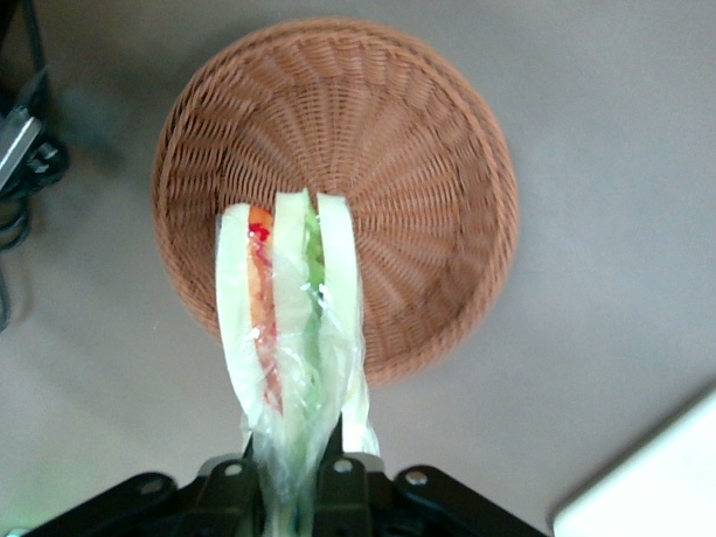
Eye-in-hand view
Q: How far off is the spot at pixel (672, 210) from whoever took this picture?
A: 37.7cm
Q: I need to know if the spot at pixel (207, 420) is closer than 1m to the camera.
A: yes
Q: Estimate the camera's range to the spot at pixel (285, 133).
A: 38.2cm
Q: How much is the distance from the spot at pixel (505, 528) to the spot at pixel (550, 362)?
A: 37.7cm
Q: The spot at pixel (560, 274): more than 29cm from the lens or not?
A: yes
